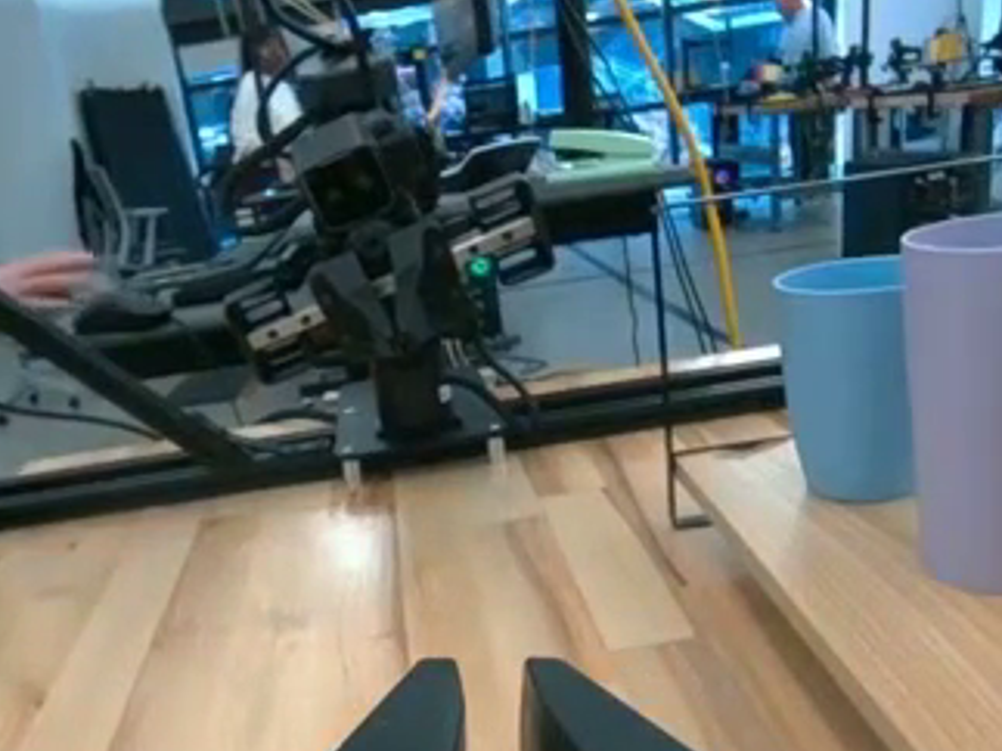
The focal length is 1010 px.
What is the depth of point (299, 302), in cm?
58.1
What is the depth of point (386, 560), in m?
0.595
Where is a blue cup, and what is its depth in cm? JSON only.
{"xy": [839, 299], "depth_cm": 43.5}
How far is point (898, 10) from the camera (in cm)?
331.9
